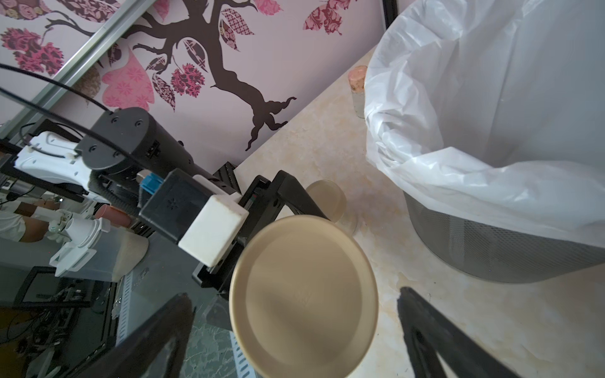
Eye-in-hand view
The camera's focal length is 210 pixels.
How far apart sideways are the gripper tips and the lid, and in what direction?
0.4 centimetres to the right.
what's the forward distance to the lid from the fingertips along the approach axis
~1.5 centimetres.
